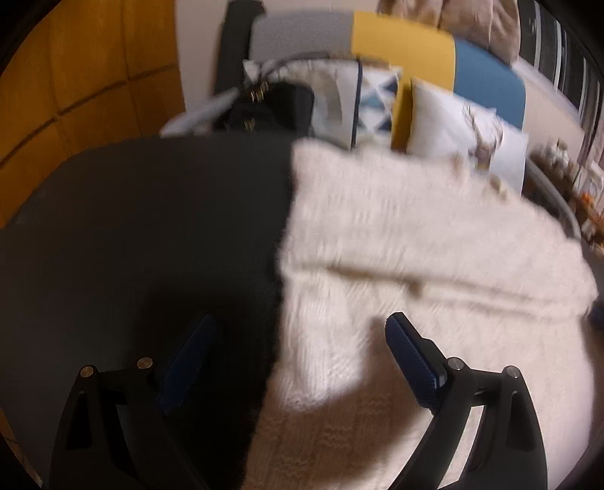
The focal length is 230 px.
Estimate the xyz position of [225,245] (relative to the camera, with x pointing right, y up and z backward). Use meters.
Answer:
(-0.049, 0.004, -0.155)

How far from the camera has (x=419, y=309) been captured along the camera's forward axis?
12.0cm

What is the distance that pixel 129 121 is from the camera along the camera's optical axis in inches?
27.41

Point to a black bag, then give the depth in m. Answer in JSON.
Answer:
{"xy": [272, 106], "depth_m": 0.531}

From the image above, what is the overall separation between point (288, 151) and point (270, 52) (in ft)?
2.229

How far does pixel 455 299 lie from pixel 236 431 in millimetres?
145

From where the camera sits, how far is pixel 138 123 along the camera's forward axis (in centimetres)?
75.2

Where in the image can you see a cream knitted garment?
[415, 241]

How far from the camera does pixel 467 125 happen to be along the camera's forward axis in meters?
0.490

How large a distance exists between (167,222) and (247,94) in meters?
0.586

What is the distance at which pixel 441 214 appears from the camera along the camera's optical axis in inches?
6.83

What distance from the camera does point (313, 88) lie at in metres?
0.557

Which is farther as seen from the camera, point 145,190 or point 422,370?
point 145,190

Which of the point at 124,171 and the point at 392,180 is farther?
the point at 124,171

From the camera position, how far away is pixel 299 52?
57.5 centimetres

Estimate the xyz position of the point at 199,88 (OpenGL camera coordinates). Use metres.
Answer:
(-0.519, 0.860, -0.929)

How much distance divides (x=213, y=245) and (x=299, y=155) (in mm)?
106

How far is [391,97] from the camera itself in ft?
1.758

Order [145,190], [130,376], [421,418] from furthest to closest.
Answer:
[145,190] > [421,418] > [130,376]
